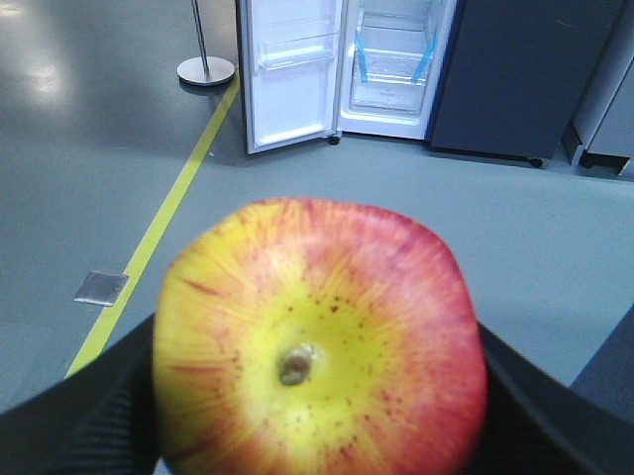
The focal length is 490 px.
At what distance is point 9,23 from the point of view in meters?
2.826

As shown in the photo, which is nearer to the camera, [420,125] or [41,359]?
[41,359]

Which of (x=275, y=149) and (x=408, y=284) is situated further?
(x=275, y=149)

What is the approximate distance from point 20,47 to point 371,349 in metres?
3.098

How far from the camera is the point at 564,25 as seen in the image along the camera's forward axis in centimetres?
159.7

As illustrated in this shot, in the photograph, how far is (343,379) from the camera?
0.090 meters

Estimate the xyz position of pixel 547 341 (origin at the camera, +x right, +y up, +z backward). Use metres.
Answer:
(0.634, -0.328, -1.347)

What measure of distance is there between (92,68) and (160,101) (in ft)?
1.657

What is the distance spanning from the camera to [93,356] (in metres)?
1.261

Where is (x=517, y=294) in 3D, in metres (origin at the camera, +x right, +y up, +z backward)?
(0.604, -0.216, -1.468)

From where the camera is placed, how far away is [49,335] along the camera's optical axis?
1.300m

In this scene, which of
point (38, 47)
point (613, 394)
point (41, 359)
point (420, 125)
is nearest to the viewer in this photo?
point (613, 394)

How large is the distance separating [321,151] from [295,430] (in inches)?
75.53

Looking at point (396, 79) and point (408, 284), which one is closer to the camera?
point (408, 284)

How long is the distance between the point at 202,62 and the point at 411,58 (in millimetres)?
1114

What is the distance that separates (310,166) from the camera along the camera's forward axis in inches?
74.60

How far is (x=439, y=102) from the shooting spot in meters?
1.859

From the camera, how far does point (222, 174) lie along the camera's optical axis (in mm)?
1835

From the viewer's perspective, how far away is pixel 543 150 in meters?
1.912

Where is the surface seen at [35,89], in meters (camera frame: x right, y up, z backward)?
(-1.291, 0.615, -2.272)

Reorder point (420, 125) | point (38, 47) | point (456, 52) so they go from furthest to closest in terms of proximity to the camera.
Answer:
point (38, 47) → point (420, 125) → point (456, 52)

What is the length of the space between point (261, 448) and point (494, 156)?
207.1cm

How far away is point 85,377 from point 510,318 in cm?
146.5
